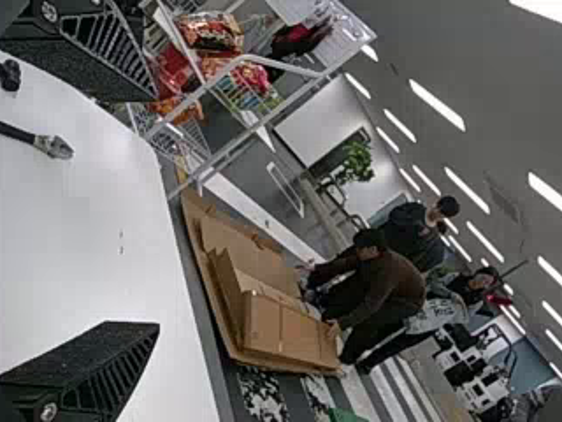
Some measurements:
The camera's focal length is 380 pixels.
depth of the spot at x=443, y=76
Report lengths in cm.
452.6
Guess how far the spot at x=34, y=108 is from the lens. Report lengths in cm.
66.4
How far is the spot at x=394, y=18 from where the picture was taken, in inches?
185.4
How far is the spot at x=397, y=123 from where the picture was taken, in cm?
726.8
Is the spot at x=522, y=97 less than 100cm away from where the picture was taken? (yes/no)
No.
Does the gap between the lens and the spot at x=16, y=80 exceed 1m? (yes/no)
No.
